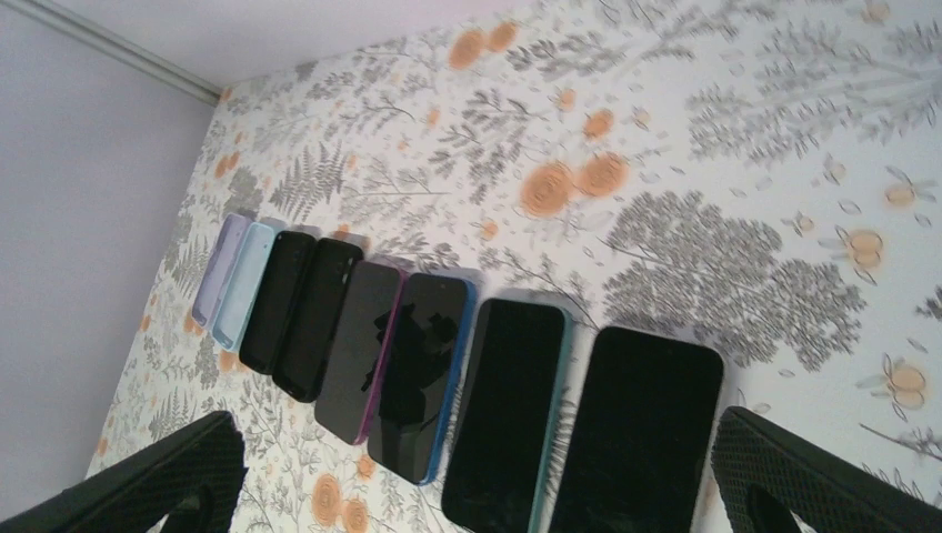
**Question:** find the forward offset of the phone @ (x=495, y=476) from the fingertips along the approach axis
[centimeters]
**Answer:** ~13.6 centimeters

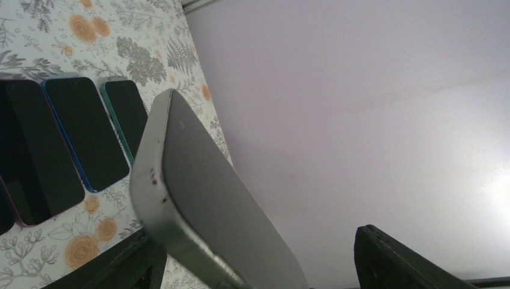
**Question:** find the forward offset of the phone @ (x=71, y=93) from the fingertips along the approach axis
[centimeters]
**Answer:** ~24.5 centimeters

